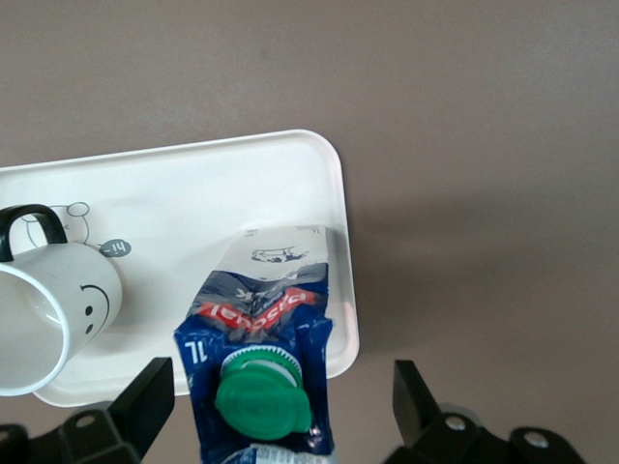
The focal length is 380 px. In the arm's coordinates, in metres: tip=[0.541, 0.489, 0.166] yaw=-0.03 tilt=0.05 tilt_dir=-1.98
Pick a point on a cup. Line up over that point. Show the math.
Cup: at (58, 307)
Where the gripper would land: (287, 369)
Gap right in the image ≈ -0.154 m
Gap up in the image ≈ 0.000 m
Image right, in the arm's axes = (cos(yaw), sin(yaw)) = (cos(-0.03), sin(-0.03)) = (1.000, -0.030)
Image up, in the arm's axes = (-sin(yaw), cos(yaw)) = (0.030, 1.000)
Move = gap right × image right + gap up × image up = -0.154 × (1.000, -0.030) + 0.000 × (0.030, 1.000) = (-0.154, 0.005) m
Target = tip + move = (0.541, 0.489) + (-0.154, 0.005) = (0.387, 0.494) m
Length of the move = √((-0.154)² + 0.005²) = 0.154 m
Lined up already (within 0.02 m)? 0.154 ≥ 0.02, so no
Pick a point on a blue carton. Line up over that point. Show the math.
Blue carton: at (253, 324)
Where the gripper would land: (287, 369)
Gap right in the image ≈ -0.013 m
Gap up in the image ≈ 0.025 m
Image right, in the arm's axes = (cos(yaw), sin(yaw)) = (cos(-0.03), sin(-0.03)) = (1.000, -0.030)
Image up, in the arm's axes = (-sin(yaw), cos(yaw)) = (0.030, 1.000)
Move = gap right × image right + gap up × image up = -0.013 × (1.000, -0.030) + 0.025 × (0.030, 1.000) = (-0.012, 0.025) m
Target = tip + move = (0.541, 0.489) + (-0.012, 0.025) = (0.529, 0.514) m
Length of the move = √((-0.012)² + 0.025²) = 0.028 m
Lined up already (within 0.02 m)? 0.028 ≥ 0.02, so no
